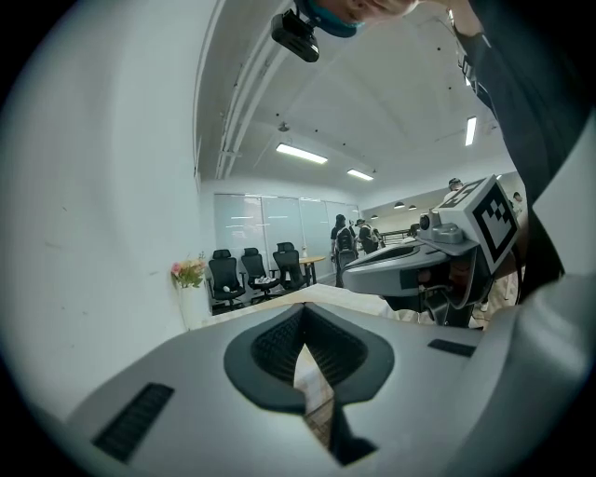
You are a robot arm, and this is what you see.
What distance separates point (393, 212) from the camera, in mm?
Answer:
Estimated at 4901 mm.
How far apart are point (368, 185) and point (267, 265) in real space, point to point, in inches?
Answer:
I get 190.6 in.
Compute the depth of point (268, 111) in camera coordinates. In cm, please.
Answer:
Around 208.7 cm.
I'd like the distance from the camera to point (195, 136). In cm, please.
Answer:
Its depth is about 95.2 cm.
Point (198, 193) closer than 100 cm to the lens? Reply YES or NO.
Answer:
NO
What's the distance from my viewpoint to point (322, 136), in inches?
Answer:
Somewhere near 121.2 in.
